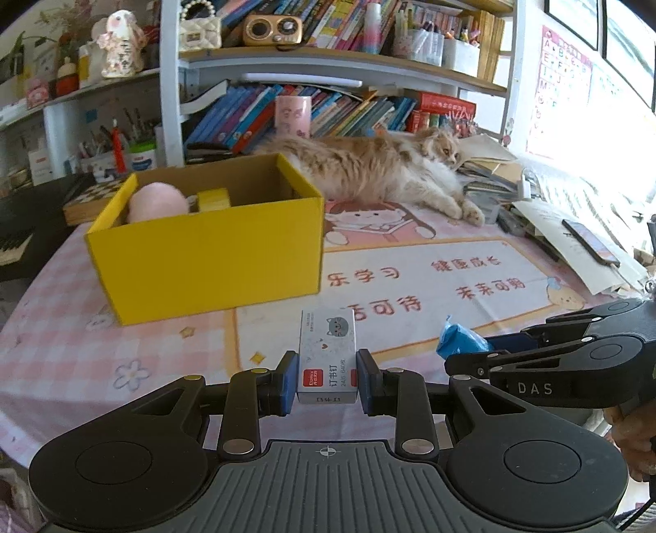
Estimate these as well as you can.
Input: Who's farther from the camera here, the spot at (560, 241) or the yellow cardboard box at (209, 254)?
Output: the spot at (560, 241)
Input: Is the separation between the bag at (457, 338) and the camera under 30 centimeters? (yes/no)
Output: yes
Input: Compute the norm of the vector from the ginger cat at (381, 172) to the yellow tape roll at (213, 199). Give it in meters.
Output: 0.336 meters
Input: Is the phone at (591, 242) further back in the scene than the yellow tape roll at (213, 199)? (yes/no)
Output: yes
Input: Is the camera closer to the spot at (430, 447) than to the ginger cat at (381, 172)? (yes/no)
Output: yes
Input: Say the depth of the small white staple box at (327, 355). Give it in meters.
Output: 0.140 meters
